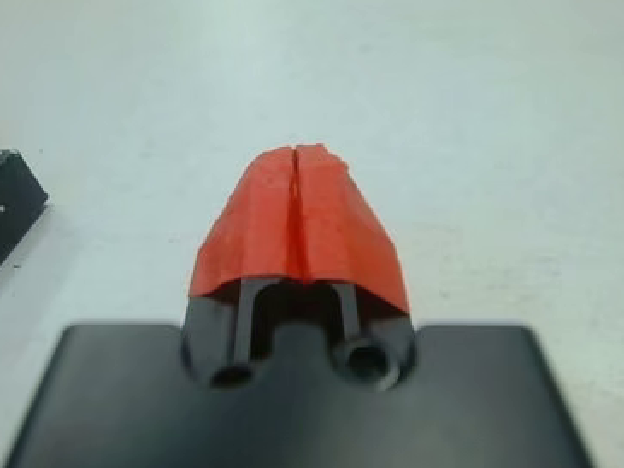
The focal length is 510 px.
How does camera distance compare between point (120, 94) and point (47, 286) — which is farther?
point (120, 94)

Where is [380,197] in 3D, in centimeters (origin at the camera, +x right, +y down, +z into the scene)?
(2.2, -1.2, 16.8)

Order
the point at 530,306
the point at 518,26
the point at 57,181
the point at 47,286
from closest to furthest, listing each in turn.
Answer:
the point at 530,306 → the point at 47,286 → the point at 57,181 → the point at 518,26

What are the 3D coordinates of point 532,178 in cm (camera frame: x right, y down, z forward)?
(7.0, -1.8, 16.3)

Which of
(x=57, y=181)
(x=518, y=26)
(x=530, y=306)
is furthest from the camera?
(x=518, y=26)

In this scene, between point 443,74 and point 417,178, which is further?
point 443,74

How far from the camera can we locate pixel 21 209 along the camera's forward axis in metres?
0.179

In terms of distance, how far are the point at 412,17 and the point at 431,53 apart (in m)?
0.043

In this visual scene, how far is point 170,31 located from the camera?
307 mm

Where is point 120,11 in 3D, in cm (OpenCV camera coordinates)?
(-13.7, -16.0, 35.3)

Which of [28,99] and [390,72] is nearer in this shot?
[390,72]

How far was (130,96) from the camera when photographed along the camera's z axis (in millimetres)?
252

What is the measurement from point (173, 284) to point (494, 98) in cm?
14.0

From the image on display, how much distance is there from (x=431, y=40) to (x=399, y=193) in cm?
11.3

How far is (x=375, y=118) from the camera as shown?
0.202 m

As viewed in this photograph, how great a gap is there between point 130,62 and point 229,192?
0.491ft

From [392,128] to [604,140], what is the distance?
71mm

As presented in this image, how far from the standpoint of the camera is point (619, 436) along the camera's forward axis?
0.106 meters

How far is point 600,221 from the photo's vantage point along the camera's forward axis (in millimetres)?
147

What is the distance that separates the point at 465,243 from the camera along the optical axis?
14.8 centimetres

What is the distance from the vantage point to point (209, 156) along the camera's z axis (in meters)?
0.202

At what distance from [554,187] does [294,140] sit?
9.3cm

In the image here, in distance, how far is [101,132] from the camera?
22.9 cm
